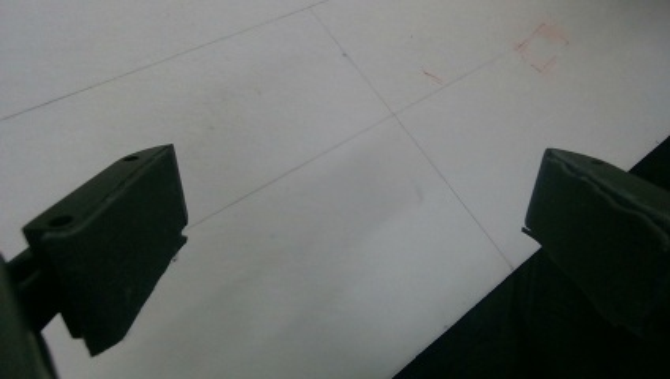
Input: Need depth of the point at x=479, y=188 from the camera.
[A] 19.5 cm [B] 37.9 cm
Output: A
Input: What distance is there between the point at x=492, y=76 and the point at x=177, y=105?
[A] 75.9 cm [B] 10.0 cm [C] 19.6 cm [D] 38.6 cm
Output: C
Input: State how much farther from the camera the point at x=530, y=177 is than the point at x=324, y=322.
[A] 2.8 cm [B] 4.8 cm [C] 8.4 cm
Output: B
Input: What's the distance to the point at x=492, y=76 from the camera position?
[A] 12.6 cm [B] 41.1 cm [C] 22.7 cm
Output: C
